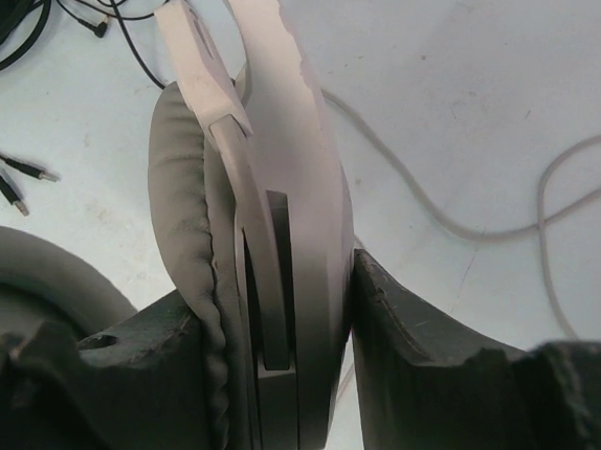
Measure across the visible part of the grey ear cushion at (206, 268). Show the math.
Actual size: about 1.5 cm
Opposite edges: (168, 273), (235, 266)
Size in pixels = sqrt((235 - 168)^2 + (273 - 266)^2) = 67 px
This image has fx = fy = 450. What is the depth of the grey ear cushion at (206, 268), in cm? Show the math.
Distance = focal length * actual size / size in pixels = 450 * 1.5 / 67 = 10.1 cm
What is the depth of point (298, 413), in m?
0.11
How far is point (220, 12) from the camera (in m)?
0.42
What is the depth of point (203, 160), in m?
0.10
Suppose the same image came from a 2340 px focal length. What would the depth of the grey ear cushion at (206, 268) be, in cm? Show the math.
Distance = focal length * actual size / size in pixels = 2340 * 1.5 / 67 = 52.4 cm
